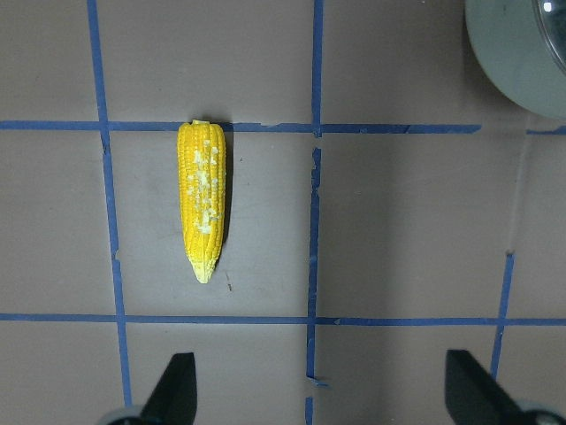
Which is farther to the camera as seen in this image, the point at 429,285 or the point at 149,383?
the point at 149,383

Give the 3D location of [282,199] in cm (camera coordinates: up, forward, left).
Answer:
(1.4, 48.8, 0.9)

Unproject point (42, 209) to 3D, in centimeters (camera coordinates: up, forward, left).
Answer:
(0.3, 49.1, 29.4)

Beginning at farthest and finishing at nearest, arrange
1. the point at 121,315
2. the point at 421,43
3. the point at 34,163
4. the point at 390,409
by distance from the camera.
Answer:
1. the point at 390,409
2. the point at 121,315
3. the point at 34,163
4. the point at 421,43

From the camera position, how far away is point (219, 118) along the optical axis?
1.521 feet

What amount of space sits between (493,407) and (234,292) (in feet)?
1.421

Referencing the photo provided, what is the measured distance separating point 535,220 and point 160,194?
1.466 feet

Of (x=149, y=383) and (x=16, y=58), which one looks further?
(x=149, y=383)

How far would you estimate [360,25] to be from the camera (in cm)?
43.8

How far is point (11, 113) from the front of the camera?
18.19 inches

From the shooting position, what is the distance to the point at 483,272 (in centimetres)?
51.1

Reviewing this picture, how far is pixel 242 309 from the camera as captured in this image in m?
0.524

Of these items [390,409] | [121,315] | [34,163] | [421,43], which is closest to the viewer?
[421,43]

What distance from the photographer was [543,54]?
1.141ft

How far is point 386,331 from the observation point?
1.747ft

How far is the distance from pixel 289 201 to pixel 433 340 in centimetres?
26.3

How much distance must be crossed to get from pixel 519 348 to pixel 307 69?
44.4 centimetres

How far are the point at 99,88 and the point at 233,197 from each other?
0.619 ft

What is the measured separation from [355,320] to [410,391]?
0.133m

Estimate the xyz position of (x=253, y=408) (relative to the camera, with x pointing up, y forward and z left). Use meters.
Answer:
(-0.267, 0.561, 0.050)

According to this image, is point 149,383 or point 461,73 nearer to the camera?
point 461,73

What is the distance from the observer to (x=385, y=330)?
0.532 metres

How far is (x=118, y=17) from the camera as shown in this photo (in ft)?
1.428
